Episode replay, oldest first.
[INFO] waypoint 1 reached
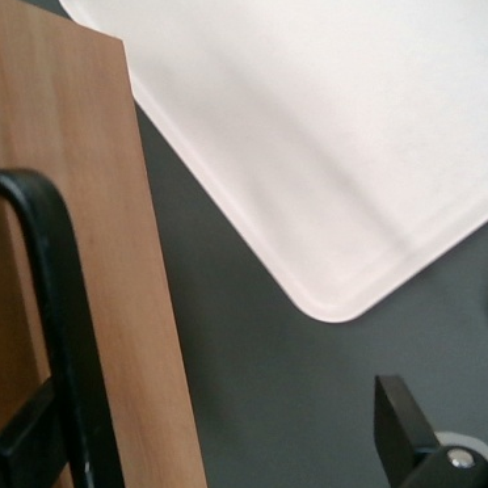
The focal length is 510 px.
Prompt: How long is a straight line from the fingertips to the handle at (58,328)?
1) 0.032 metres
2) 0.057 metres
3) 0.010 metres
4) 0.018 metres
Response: 2

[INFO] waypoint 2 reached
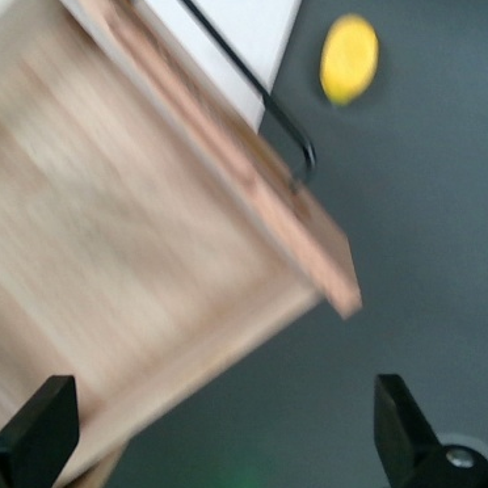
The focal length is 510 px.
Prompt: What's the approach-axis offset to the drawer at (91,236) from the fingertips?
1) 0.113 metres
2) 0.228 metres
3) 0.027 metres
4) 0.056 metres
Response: 2

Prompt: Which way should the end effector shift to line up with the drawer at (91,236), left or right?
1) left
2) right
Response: 1

